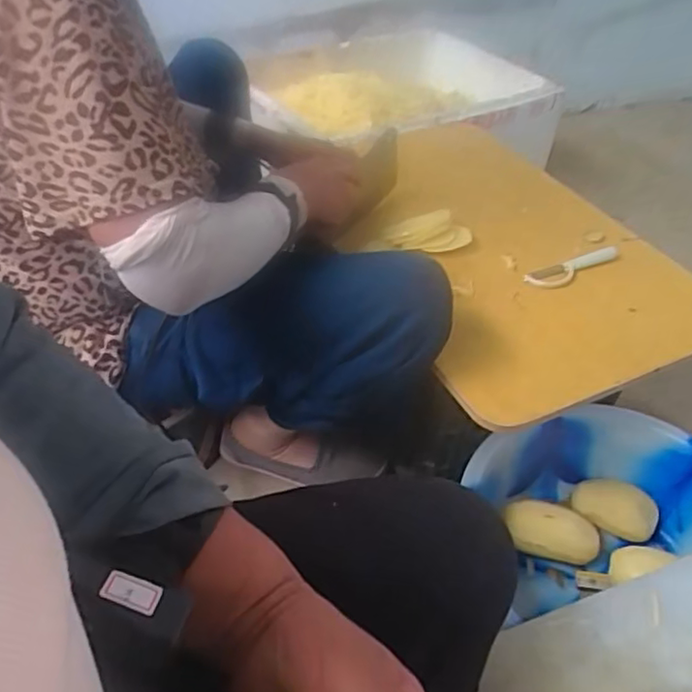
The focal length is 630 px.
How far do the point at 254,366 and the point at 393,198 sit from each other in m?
0.412

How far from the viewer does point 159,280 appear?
18.93 inches

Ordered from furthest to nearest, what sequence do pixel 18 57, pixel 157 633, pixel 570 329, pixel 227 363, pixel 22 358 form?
pixel 570 329, pixel 227 363, pixel 18 57, pixel 22 358, pixel 157 633

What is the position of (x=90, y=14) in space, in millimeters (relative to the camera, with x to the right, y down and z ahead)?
(-173, -225, 424)

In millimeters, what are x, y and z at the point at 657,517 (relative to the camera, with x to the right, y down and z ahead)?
(420, 231, 844)

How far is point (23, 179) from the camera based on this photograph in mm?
463

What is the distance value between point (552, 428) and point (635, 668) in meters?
0.409

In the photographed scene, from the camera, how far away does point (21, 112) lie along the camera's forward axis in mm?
442

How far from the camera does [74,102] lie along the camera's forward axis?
0.431 meters

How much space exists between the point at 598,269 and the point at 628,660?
1.635 feet

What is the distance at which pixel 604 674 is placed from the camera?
455 millimetres

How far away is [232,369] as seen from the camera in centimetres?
64.1

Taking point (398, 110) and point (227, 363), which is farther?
point (398, 110)

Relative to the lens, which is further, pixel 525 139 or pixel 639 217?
pixel 639 217

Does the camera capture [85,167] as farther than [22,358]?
Yes

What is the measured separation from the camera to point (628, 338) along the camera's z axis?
709 mm

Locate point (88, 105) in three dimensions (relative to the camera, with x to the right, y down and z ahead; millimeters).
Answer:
(-177, -166, 431)

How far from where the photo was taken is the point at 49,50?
419 millimetres

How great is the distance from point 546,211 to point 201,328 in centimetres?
54.7

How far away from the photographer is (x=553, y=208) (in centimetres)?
90.6

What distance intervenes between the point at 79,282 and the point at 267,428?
315 mm

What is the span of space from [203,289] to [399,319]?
0.189 m

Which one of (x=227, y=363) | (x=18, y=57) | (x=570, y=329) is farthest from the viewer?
(x=570, y=329)
